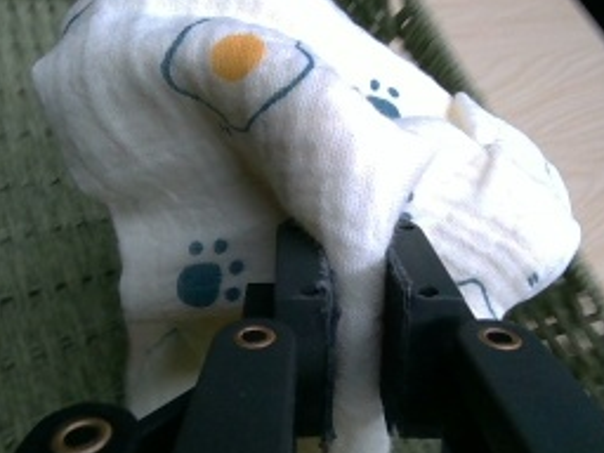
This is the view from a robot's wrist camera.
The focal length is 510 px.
Find the depth of the cloth @ (x=272, y=142).
Options: 2 inches | 1 inch | 7 inches | 4 inches
=> 4 inches
Next: the surface at (x=331, y=130) or the surface at (x=27, y=277), which is closer to the camera?
Options: the surface at (x=27, y=277) | the surface at (x=331, y=130)
=> the surface at (x=331, y=130)
Is the surface at (x=536, y=366) less than 4.4 inches away from where the picture was taken?
Options: Yes | No
=> Yes
Can you tell me whether the surface at (x=442, y=348) or the surface at (x=600, y=46) is closer to the camera?
Options: the surface at (x=600, y=46) | the surface at (x=442, y=348)
=> the surface at (x=442, y=348)
Is the surface at (x=284, y=211) at less than 1.7 inches from the camera?
Options: Yes | No
=> No
